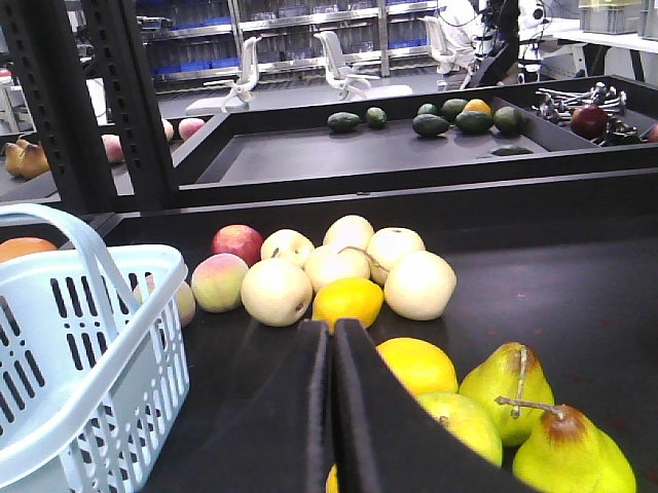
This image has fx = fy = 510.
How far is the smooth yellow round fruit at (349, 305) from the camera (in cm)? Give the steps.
True span ~ 8.1 cm
Endpoints: (313, 305), (381, 305)
Span in the image = 381 - 313 = 68 px
Depth = focal length * true span / span in the image = 510 * 8.1 / 68 = 60.8 cm
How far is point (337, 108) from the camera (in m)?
1.595
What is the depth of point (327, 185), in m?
0.919
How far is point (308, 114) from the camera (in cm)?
159.6
